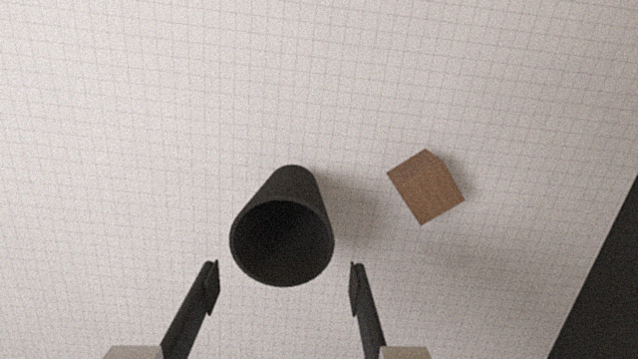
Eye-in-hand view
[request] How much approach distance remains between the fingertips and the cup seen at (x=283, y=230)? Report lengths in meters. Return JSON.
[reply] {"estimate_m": 0.095}
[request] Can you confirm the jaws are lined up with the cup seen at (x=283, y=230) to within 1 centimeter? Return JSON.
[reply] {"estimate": false}
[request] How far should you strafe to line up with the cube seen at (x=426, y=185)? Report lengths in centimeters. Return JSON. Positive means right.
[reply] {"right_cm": 10.7}
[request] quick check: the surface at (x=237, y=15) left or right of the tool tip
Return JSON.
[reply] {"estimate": "left"}
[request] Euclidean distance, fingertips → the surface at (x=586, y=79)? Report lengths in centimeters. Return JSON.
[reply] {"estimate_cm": 29.6}
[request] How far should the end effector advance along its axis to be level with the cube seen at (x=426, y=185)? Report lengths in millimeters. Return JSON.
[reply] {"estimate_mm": 90}
